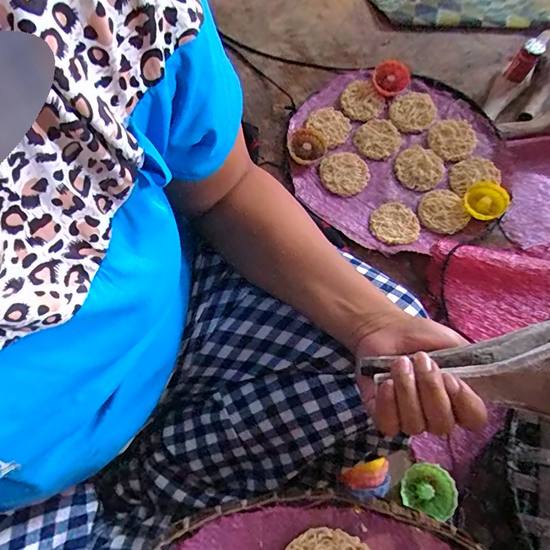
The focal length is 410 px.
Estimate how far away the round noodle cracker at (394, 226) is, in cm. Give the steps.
Opposite edges: (368, 224), (419, 224)
True span: about 7.8 cm
Span in the image = 419 - 368 = 51 px
Distance from the camera = focal length * true span / span in the image = 410 * 7.8 / 51 = 62.7 cm
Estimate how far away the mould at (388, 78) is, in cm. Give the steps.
Opposite edges: (390, 59), (390, 97)
True span: about 6.7 cm
Span in the image = 97 - 59 = 38 px
Distance from the camera = focal length * true span / span in the image = 410 * 6.7 / 38 = 72.3 cm
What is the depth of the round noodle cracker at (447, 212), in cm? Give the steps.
Opposite edges: (418, 217), (470, 217)
True span: about 8.1 cm
Span in the image = 470 - 418 = 52 px
Distance from the camera = focal length * true span / span in the image = 410 * 8.1 / 52 = 63.9 cm
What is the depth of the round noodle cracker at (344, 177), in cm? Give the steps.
Opposite edges: (318, 174), (370, 175)
True span: about 8.4 cm
Span in the image = sqrt((370 - 318)^2 + (175 - 174)^2) = 52 px
Distance from the camera = focal length * true span / span in the image = 410 * 8.4 / 52 = 66.2 cm
